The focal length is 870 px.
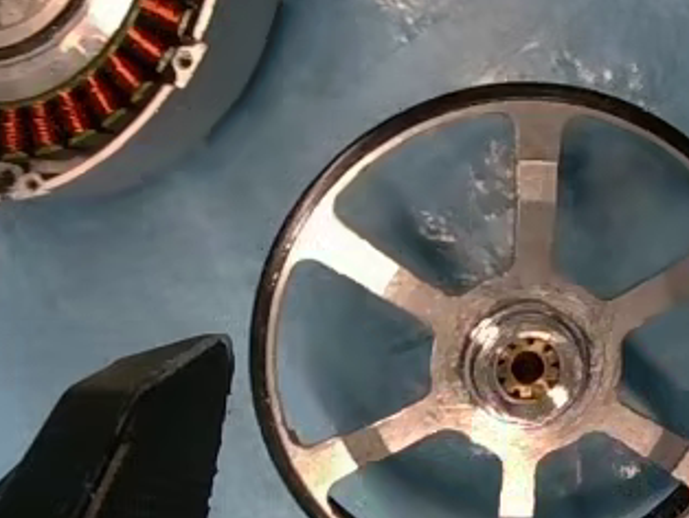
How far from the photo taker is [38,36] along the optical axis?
0.15m

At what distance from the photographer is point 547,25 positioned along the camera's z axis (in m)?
0.14

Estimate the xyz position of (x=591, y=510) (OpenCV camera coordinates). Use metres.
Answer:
(0.043, 0.044, 0.146)

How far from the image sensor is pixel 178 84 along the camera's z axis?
0.447ft

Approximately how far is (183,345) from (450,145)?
0.227 ft

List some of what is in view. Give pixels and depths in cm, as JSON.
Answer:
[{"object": "spoked rotor", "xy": [527, 363], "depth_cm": 13.1}]

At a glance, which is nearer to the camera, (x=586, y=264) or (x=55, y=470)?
(x=55, y=470)

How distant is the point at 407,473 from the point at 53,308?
79 mm

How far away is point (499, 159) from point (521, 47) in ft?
0.06

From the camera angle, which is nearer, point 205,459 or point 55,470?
point 55,470

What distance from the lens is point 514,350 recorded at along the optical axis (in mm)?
131

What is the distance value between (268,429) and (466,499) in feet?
0.13

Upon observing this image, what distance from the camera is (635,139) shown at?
14.0 centimetres

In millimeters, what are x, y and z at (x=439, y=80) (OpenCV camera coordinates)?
(17, -31, 152)

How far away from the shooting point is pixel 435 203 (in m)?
0.15

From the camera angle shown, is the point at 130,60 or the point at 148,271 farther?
the point at 148,271

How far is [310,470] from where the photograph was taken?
13.8 centimetres

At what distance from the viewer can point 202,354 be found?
99mm
